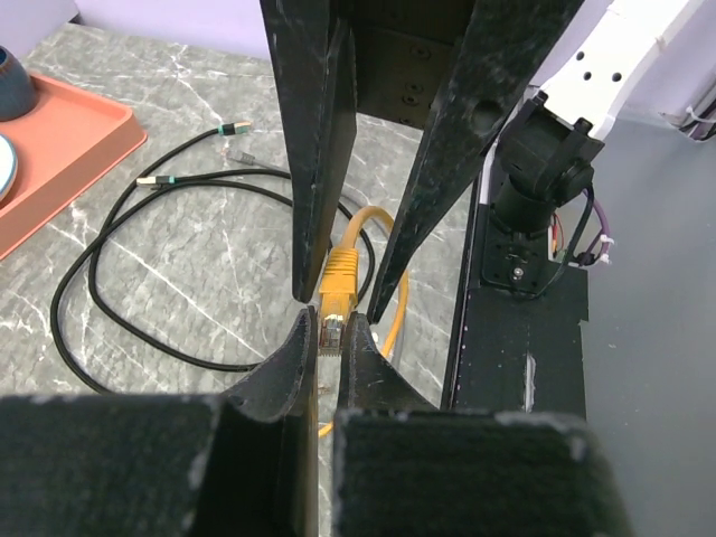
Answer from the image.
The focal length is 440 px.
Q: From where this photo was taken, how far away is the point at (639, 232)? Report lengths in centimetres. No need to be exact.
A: 51 cm
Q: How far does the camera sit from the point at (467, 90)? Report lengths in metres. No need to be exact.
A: 0.10 m
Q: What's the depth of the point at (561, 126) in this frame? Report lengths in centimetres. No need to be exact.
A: 38 cm
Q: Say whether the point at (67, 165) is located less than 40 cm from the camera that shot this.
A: no
